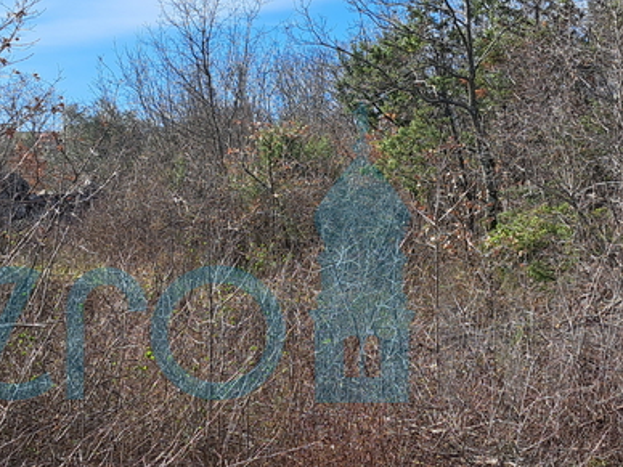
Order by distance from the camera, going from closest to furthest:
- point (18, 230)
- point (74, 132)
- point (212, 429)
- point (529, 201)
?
point (212, 429) → point (18, 230) → point (529, 201) → point (74, 132)

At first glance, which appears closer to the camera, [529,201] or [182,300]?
[182,300]

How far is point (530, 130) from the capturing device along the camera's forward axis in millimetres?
10885

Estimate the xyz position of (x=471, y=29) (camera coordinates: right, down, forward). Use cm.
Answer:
(206, -263, 1311)

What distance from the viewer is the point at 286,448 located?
238 inches

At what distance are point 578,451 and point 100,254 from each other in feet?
20.0

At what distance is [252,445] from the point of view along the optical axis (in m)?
6.09

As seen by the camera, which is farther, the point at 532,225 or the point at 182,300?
the point at 532,225

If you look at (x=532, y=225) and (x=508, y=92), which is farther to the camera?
(x=508, y=92)

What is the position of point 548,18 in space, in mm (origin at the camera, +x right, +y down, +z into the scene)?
(2769, -2518, 11910)

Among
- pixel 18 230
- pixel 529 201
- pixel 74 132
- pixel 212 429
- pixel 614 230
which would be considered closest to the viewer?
pixel 212 429

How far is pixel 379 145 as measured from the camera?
45.9 ft

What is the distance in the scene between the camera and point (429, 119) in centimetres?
1391

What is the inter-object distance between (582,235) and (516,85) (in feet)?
10.4

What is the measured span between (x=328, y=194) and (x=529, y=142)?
3697mm

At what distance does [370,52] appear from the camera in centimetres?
1595

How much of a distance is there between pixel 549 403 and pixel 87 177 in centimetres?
343

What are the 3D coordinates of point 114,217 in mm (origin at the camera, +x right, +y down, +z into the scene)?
(-2323, -188, 11795)

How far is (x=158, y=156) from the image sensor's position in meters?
18.3

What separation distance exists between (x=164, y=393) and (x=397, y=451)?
57.8 inches

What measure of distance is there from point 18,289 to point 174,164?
1183 cm

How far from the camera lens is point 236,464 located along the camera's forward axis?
15.8 feet

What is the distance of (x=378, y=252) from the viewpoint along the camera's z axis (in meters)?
9.15
